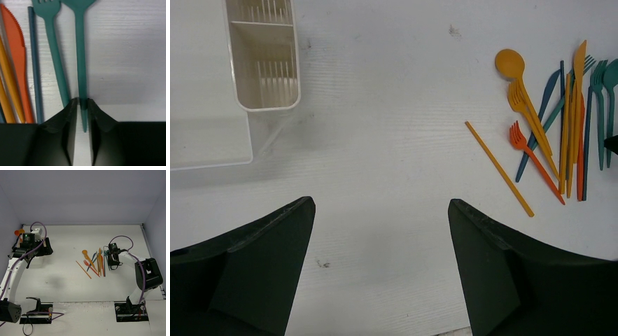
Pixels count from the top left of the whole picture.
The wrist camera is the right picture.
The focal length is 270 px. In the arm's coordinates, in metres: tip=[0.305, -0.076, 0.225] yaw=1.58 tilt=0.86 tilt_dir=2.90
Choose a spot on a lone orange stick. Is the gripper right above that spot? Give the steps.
Lone orange stick: at (499, 168)
Spot straight below the gripper: (340, 176)
Offset right in the picture ≈ 0.231 m
Offset up in the picture ≈ 0.010 m
Picture right, in the arm's axes = (cos(yaw), sin(yaw)) = (cos(1.58), sin(1.58)) = (-0.009, 1.000)
Picture up, in the arm's axes = (-sin(yaw), cos(yaw)) = (-1.000, -0.009)
Move = offset right × picture right + offset up × picture up = 0.231 × (-0.009, 1.000) + 0.010 × (-1.000, -0.009) = (-0.012, 0.231) m
New position = tip + move = (0.305, -0.076) + (-0.012, 0.231) = (0.293, 0.155) m
Distance to move = √((-0.012)² + 0.231²) = 0.231 m
Lined up (within 0.02 m)? 0.231 ≥ 0.02, so no
